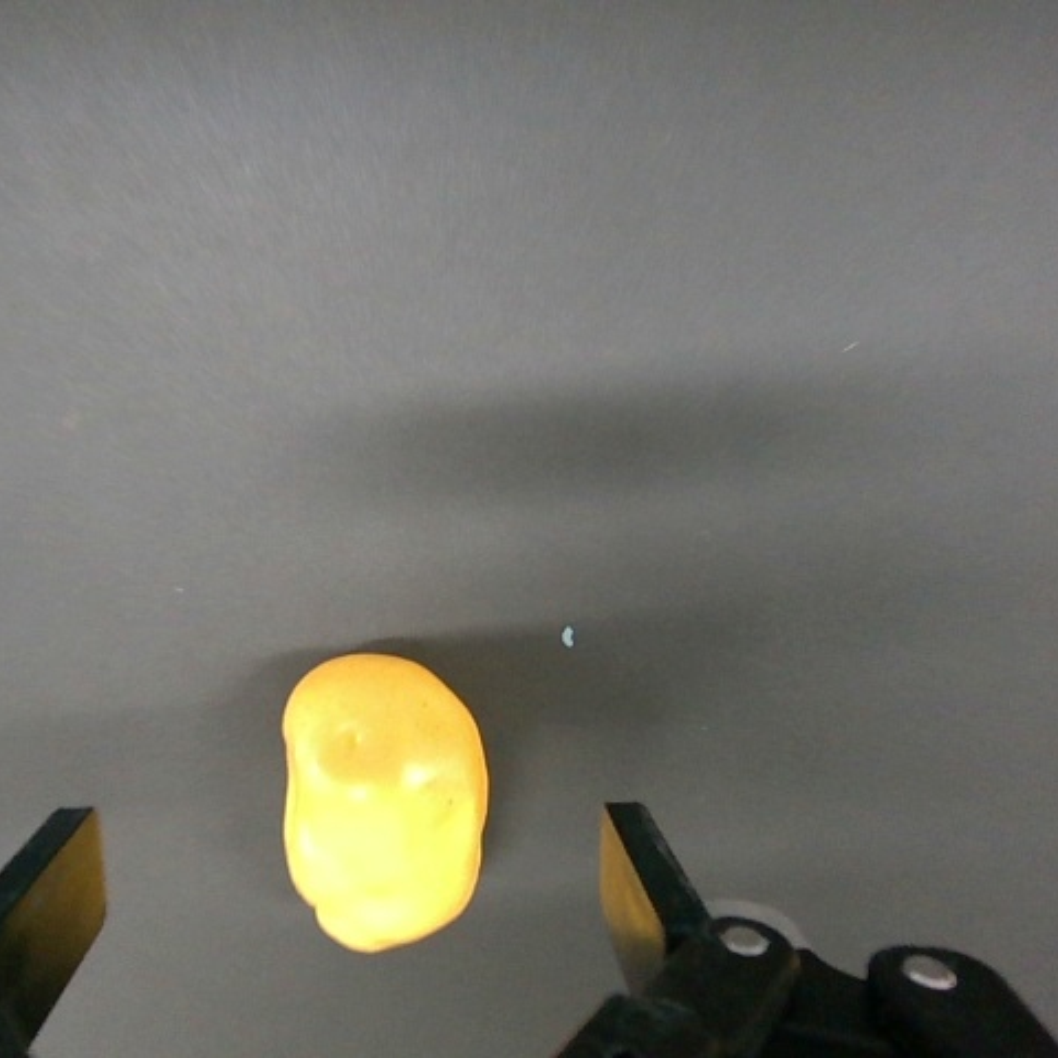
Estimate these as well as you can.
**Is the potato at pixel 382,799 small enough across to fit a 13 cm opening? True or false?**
True

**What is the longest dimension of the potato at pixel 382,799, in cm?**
8.9 cm

